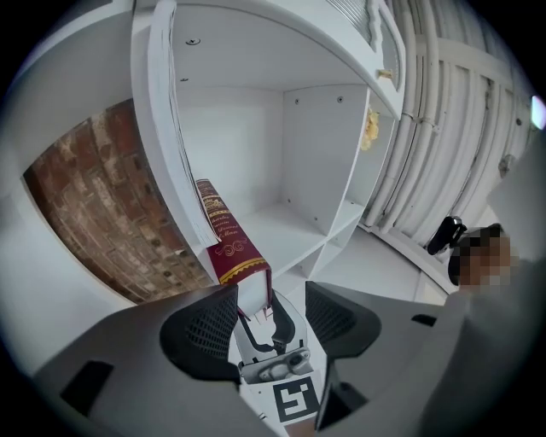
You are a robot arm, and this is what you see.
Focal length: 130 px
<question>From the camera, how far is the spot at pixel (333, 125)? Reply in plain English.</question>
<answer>Looks like 0.234 m.</answer>
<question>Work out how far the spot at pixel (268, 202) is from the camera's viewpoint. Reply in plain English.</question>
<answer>About 0.494 m from the camera.</answer>
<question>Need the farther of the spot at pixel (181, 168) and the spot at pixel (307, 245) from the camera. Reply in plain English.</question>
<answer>The spot at pixel (307, 245) is farther.</answer>
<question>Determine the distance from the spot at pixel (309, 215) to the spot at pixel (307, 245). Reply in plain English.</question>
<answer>0.105 m</answer>
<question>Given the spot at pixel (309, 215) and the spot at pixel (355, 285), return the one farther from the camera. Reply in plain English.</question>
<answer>My answer is the spot at pixel (355, 285).</answer>
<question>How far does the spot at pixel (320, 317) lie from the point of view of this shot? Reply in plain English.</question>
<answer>Close to 0.071 m.</answer>
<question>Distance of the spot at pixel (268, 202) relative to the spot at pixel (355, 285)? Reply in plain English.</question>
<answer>Estimated: 0.913 m.</answer>
